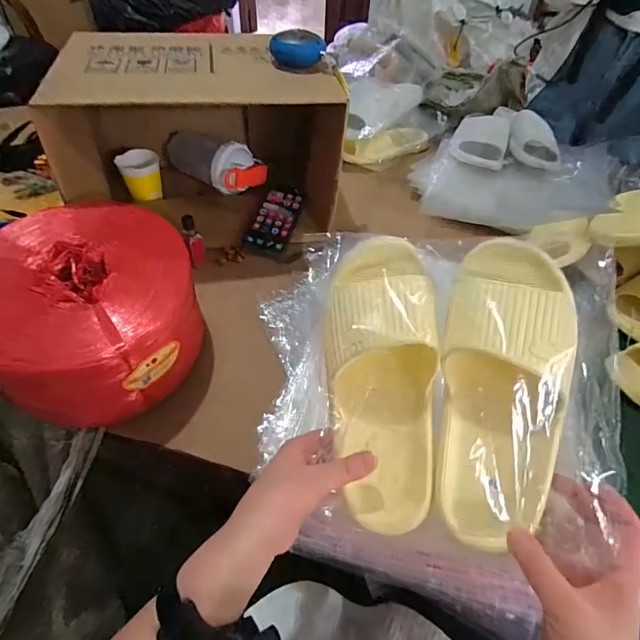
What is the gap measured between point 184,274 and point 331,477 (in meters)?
0.285

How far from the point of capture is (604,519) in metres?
0.299

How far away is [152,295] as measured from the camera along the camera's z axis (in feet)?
1.495

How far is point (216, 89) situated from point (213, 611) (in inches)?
23.41

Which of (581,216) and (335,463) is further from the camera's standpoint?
(581,216)

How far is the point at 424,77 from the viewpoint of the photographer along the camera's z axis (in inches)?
54.39

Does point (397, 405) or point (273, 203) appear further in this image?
point (273, 203)

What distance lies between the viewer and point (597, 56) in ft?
2.948

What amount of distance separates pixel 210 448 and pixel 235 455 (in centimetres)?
3.7

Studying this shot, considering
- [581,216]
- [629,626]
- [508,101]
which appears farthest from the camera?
[508,101]

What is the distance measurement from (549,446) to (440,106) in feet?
3.141

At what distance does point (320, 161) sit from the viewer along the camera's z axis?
68.2 centimetres

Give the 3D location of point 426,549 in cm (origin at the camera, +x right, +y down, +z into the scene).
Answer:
(10.0, 21.5, 38.4)

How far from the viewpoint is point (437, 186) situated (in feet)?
2.457

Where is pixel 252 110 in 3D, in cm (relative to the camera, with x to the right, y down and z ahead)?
(-12.9, -40.1, 78.1)

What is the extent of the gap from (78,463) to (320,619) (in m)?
0.323

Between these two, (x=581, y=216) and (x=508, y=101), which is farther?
(x=508, y=101)

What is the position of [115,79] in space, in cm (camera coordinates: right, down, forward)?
(-27.5, -32.3, 54.7)

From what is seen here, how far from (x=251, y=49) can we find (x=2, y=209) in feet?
1.740

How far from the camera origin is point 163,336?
1.467ft

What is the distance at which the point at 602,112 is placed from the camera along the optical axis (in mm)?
945

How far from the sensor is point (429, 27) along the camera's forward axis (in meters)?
2.115

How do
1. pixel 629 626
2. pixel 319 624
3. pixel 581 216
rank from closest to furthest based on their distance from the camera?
1. pixel 629 626
2. pixel 319 624
3. pixel 581 216
